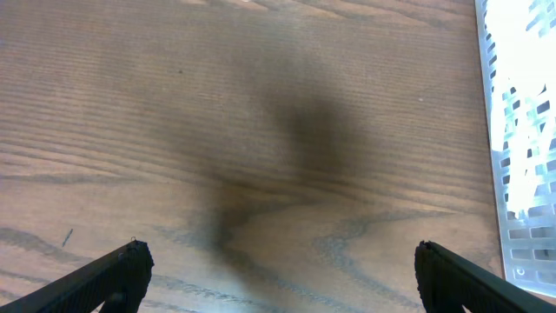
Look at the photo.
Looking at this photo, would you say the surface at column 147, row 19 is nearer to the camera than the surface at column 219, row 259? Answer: no
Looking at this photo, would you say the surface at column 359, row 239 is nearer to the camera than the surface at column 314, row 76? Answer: yes
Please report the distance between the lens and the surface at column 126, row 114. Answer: 24.1 centimetres
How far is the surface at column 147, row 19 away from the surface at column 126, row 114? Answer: 10.2 centimetres
